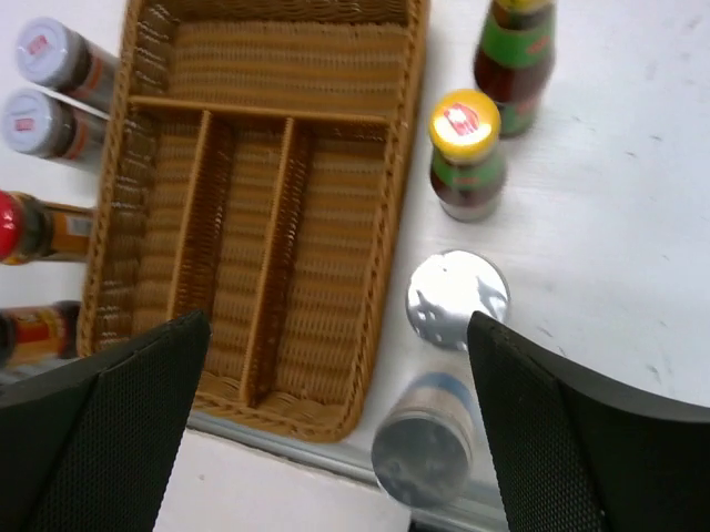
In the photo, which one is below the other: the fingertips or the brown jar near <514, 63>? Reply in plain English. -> In the photo, the fingertips are below the brown jar near <514, 63>.
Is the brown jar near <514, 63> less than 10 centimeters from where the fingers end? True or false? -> false
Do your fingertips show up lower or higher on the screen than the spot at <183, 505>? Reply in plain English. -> In the 2D image, the fingertips appear higher than the spot at <183, 505>.
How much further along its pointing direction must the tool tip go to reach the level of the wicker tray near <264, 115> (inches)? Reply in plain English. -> Counting only the direction the gripper points, the wicker tray near <264, 115> is ahead of the jaw tips by 10.3 inches.
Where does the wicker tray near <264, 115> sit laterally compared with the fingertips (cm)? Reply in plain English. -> Centering the tool tip on the wicker tray near <264, 115> calls for a sideways translation of 7.5 centimeters left.
